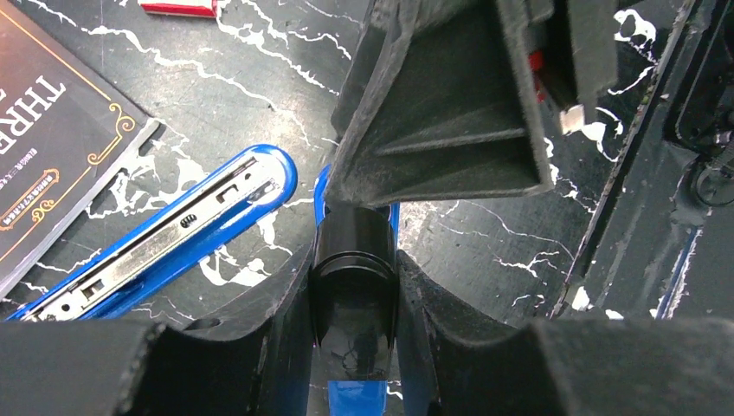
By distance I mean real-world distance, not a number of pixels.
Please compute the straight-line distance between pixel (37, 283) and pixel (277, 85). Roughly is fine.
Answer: 17cm
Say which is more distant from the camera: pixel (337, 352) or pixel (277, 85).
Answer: pixel (277, 85)
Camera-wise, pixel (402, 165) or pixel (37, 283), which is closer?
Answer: pixel (402, 165)
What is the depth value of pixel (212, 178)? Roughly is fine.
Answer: 21cm
